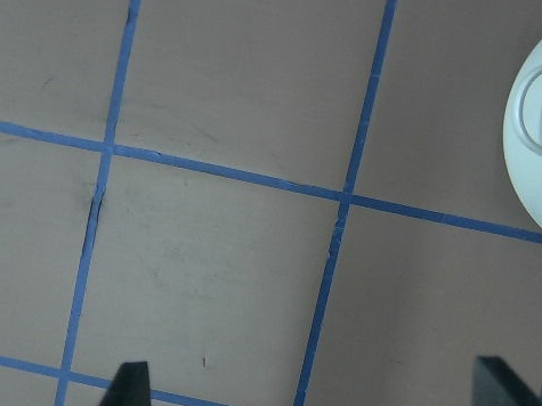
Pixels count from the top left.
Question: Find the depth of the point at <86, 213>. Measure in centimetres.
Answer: The point at <86, 213> sits about 52.5 cm away.

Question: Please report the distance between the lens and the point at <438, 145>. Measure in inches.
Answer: I'd say 20.1 in.

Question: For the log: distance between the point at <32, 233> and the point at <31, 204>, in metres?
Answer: Roughly 0.029 m.

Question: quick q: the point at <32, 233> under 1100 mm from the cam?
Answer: Yes

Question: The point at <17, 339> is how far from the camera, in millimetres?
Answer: Somewhere near 542 mm.

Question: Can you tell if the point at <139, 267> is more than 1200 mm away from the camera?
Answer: No

